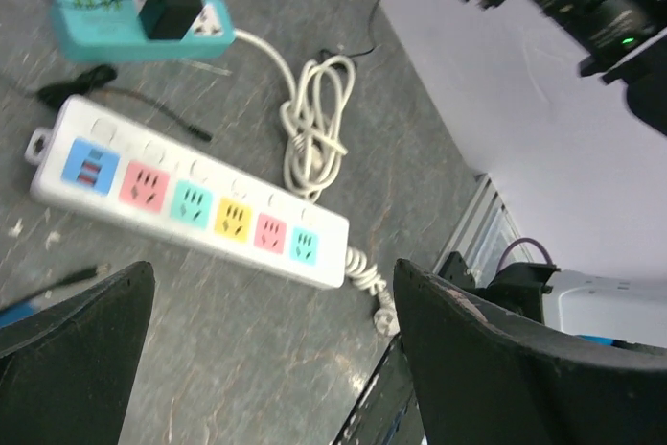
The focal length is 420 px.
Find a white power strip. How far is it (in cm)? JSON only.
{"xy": [119, 174], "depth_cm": 31.6}
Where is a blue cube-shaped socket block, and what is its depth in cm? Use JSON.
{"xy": [91, 166], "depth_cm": 30.4}
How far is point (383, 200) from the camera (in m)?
0.56
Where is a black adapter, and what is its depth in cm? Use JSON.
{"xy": [172, 8], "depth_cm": 31.5}
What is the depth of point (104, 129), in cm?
31.6
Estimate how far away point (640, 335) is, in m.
0.40
